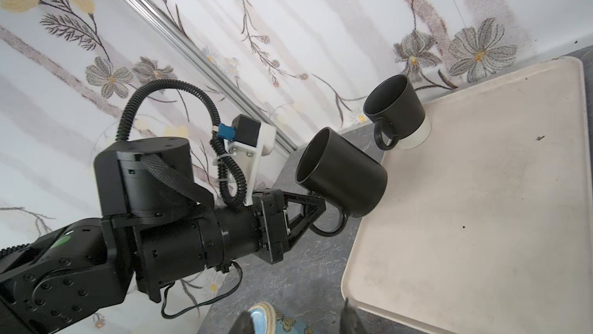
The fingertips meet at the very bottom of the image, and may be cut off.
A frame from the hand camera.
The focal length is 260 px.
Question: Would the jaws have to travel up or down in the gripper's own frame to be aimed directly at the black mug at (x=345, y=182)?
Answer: Move the gripper down.

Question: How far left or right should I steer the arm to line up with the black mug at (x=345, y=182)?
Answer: Approximately 6.5 centimeters to the right.

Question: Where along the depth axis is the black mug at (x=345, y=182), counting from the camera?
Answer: It's 31.9 centimeters away.

